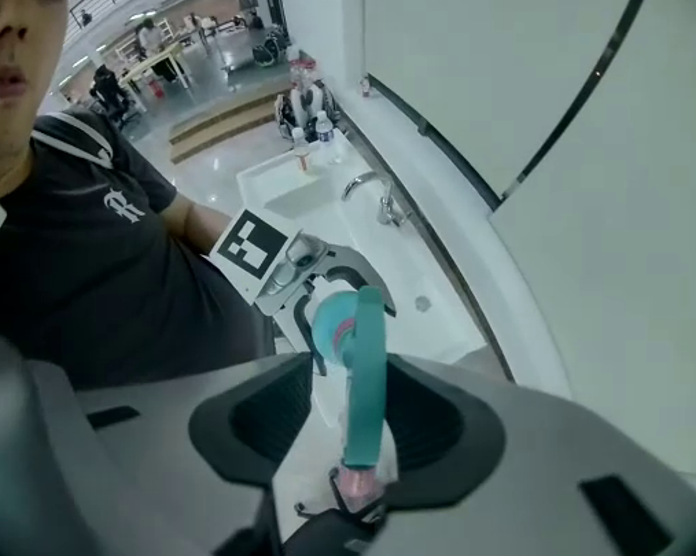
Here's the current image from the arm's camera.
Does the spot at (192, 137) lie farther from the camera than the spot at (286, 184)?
yes
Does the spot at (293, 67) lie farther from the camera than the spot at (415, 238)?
yes
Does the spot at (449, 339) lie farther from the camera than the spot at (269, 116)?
no
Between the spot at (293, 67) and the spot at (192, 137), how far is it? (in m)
1.57
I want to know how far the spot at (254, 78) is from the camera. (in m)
1.94
